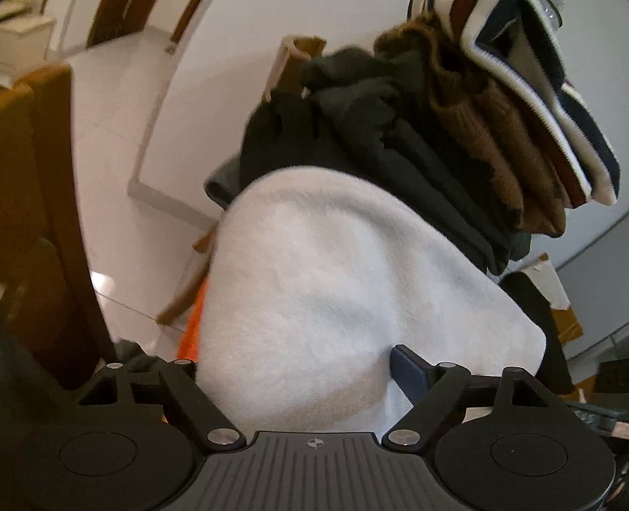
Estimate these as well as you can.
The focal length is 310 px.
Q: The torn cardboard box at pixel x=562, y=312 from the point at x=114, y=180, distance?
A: 200.3 centimetres
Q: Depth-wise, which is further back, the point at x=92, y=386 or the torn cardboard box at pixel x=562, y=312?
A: the torn cardboard box at pixel x=562, y=312
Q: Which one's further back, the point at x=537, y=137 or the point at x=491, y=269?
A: the point at x=491, y=269
